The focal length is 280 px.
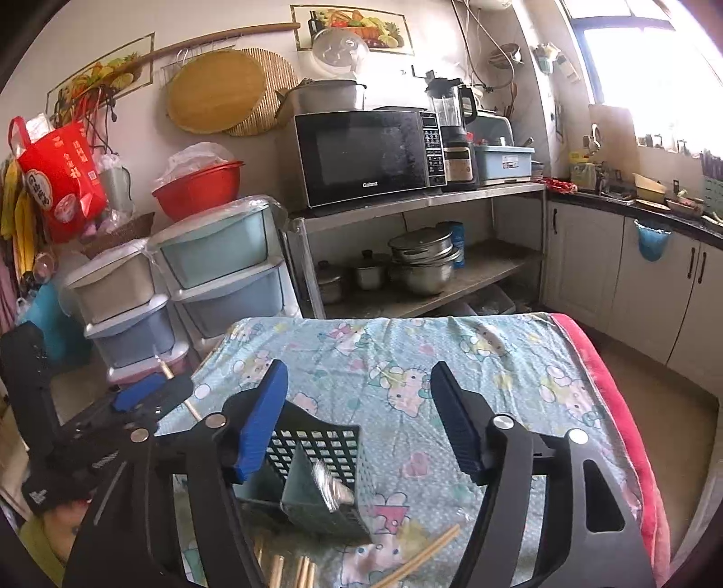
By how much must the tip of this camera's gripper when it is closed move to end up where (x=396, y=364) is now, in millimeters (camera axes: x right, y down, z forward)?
(63, 77, 331)

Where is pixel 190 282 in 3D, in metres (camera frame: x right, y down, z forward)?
(-0.456, -0.041, 0.653)

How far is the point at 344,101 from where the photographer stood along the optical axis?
2.038 feet

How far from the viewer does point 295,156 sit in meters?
0.659

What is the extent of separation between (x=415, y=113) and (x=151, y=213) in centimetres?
89.0

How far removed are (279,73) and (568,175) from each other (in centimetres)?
168.6

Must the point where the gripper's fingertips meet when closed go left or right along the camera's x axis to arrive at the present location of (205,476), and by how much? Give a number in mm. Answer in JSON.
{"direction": "left", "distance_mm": 43}

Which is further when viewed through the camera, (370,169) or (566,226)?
(566,226)

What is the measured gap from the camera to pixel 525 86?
1.026 metres

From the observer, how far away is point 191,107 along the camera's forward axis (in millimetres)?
671

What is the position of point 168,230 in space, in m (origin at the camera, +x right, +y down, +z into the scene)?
(-0.475, -0.168, 0.561)

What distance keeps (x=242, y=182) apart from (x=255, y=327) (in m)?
0.578

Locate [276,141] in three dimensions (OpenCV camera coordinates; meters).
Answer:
(-0.299, -0.564, 0.862)

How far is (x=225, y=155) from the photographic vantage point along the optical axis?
0.666 m

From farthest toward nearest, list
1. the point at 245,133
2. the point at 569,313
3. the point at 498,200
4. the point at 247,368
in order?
1. the point at 498,200
2. the point at 569,313
3. the point at 245,133
4. the point at 247,368

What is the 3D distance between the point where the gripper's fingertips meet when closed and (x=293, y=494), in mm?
141

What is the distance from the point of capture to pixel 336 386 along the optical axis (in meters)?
0.434

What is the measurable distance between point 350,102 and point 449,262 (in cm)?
59.9

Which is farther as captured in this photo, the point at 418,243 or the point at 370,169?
the point at 418,243

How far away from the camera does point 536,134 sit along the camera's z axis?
115.0cm

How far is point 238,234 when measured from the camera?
0.648m

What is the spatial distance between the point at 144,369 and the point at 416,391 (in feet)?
2.503

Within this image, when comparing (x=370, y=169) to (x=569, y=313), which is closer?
(x=370, y=169)

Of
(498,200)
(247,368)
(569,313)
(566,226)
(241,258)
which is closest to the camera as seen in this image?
(247,368)

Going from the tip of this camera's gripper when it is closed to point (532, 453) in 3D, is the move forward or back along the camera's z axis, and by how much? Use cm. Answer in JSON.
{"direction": "back", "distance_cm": 6.9}

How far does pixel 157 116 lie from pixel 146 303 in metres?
0.690

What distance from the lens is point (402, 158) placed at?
745 millimetres
